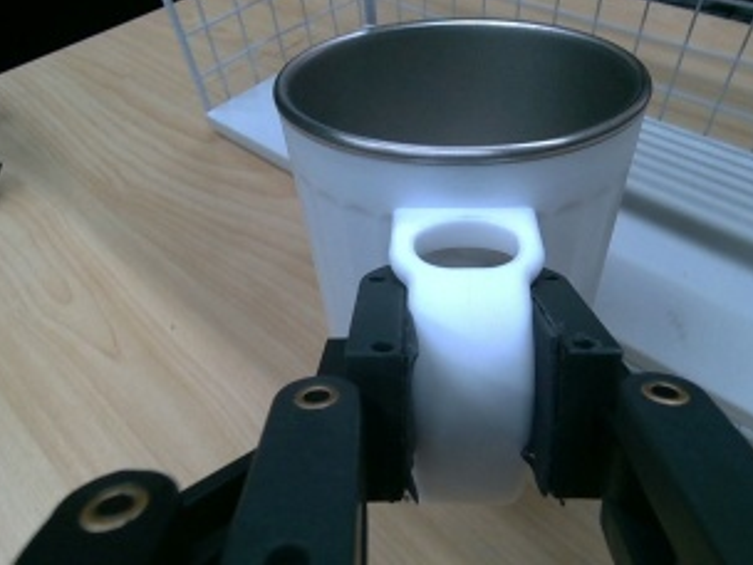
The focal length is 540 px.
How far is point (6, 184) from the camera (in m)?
0.324
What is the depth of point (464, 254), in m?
0.104
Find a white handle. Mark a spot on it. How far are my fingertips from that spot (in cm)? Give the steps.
Where the fingertips would meet: at (457, 298), depth ≈ 11.2 cm
White handle: at (464, 251), depth ≈ 10.3 cm
Ahead = object depth − fingertip depth = 10.3 − 11.2 = -0.9 cm
Right of the fingertips ≈ 0.1 cm
Down from the fingertips ≈ -1.0 cm
Straight-line distance = √(ahead² + right² + down²) = √((-0.9)² + 0.1² + (-1.0)²) = 1.3 cm
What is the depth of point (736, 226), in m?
0.250
